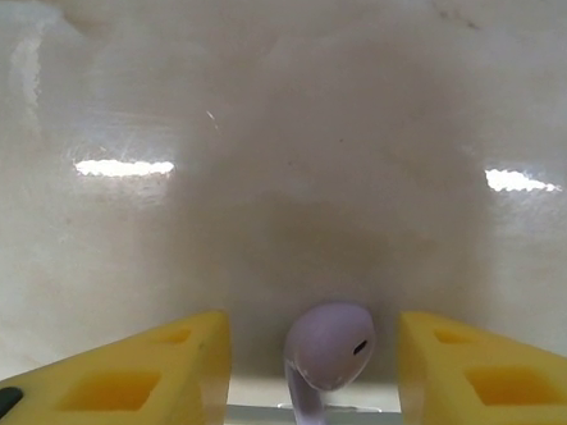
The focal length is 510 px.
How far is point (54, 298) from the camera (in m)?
0.10
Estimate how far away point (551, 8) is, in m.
0.08
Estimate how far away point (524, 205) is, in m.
0.09
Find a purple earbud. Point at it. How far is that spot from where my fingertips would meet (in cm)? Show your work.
Where the fingertips would meet: at (314, 335), depth ≈ 9.3 cm
Purple earbud: at (329, 343), depth ≈ 9.2 cm
Ahead = object depth - fingertip depth = 9.2 - 9.3 = -0.1 cm
Right of the fingertips ≈ 0.3 cm
Down from the fingertips ≈ 0.1 cm
Distance = sqrt(ahead^2 + right^2 + down^2) = sqrt((-0.1)^2 + 0.3^2 + 0.1^2) = 0.3 cm
